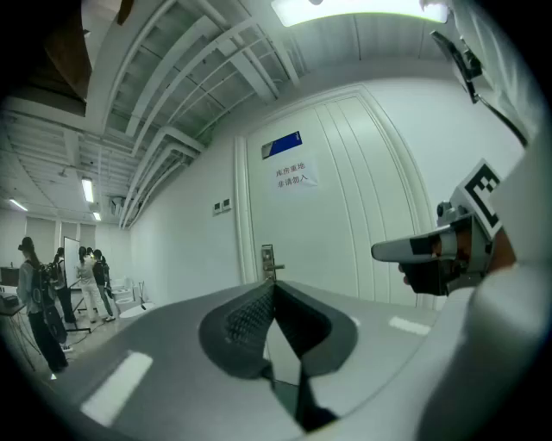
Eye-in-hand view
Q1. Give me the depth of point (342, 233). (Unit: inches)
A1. 23.2 in

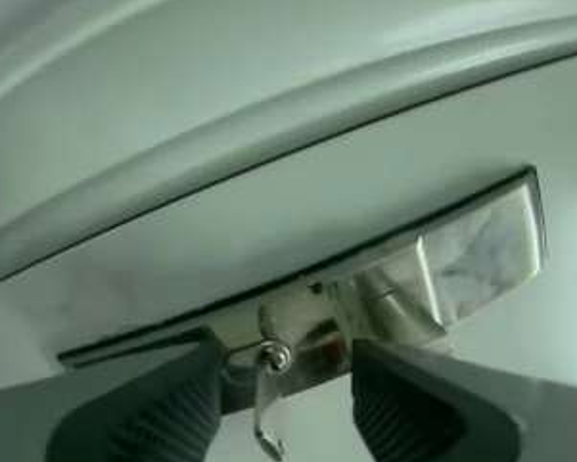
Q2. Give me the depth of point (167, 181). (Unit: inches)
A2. 5.4 in

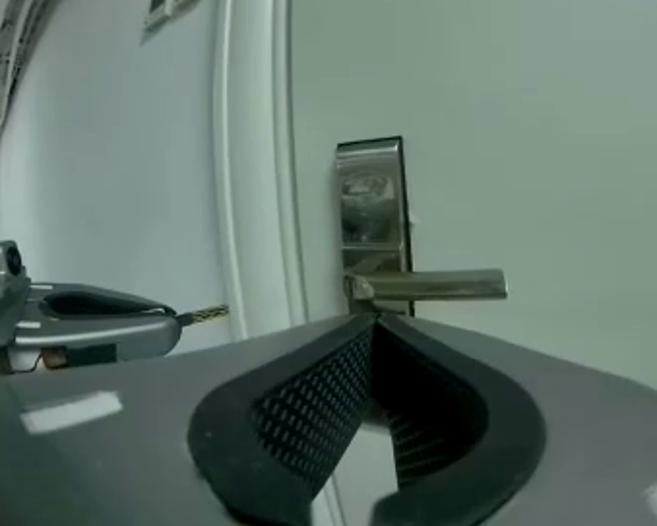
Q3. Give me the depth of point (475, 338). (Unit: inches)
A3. 3.6 in

